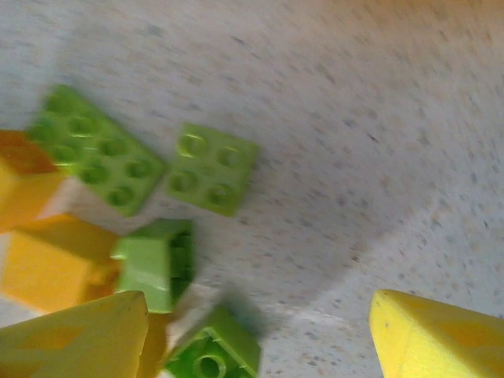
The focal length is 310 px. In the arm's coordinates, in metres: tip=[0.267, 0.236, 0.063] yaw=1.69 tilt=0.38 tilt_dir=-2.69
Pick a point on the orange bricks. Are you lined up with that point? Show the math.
Orange bricks: pixel (47, 261)
Spot straight below the gripper: (272, 254)
Offset right in the image: about -0.091 m
Offset up in the image: about 0.004 m
Image right, in the arm's axes = (cos(yaw), sin(yaw)) = (cos(1.69), sin(1.69)) = (-0.119, 0.993)
Image up, in the arm's axes = (-sin(yaw), cos(yaw)) = (-0.993, -0.119)
Move = offset right * image right + offset up * image up = -0.091 * (-0.119, 0.993) + 0.004 * (-0.993, -0.119) = (0.007, -0.091) m
Goal = tip + move = (0.267, 0.236) + (0.007, -0.091) = (0.274, 0.145) m
Distance to move = sqrt(0.007^2 + (-0.091)^2) = 0.091 m
Lined up (within 0.02 m)? 0.091 >= 0.02, so no
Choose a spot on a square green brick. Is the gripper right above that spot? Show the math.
Square green brick: pixel (212, 168)
Spot straight below the gripper: (272, 254)
Offset right in the image: about -0.022 m
Offset up in the image: about 0.041 m
Image right, in the arm's axes = (cos(yaw), sin(yaw)) = (cos(1.69), sin(1.69)) = (-0.119, 0.993)
Image up, in the arm's axes = (-sin(yaw), cos(yaw)) = (-0.993, -0.119)
Move = offset right * image right + offset up * image up = -0.022 * (-0.119, 0.993) + 0.041 * (-0.993, -0.119) = (-0.038, -0.027) m
Goal = tip + move = (0.267, 0.236) + (-0.038, -0.027) = (0.229, 0.209) m
Distance to move = sqrt((-0.038)^2 + (-0.027)^2) = 0.047 m
Lined up (within 0.02 m)? 0.047 >= 0.02, so no
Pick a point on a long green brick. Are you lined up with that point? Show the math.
Long green brick: pixel (99, 162)
Spot straight below the gripper: (272, 254)
Offset right in the image: about -0.077 m
Offset up in the image: about 0.045 m
Image right, in the arm's axes = (cos(yaw), sin(yaw)) = (cos(1.69), sin(1.69)) = (-0.119, 0.993)
Image up, in the arm's axes = (-sin(yaw), cos(yaw)) = (-0.993, -0.119)
Move = offset right * image right + offset up * image up = -0.077 * (-0.119, 0.993) + 0.045 * (-0.993, -0.119) = (-0.036, -0.082) m
Goal = tip + move = (0.267, 0.236) + (-0.036, -0.082) = (0.231, 0.154) m
Distance to move = sqrt((-0.036)^2 + (-0.082)^2) = 0.090 m
Lined up (within 0.02 m)? 0.090 >= 0.02, so no
